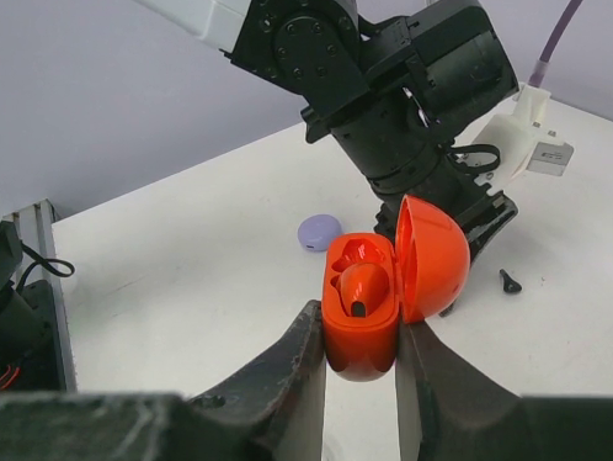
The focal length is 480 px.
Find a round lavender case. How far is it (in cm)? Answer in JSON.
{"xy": [318, 231], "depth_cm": 52.2}
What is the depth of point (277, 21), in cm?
25.2
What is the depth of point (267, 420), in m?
0.061
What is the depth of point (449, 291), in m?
0.122
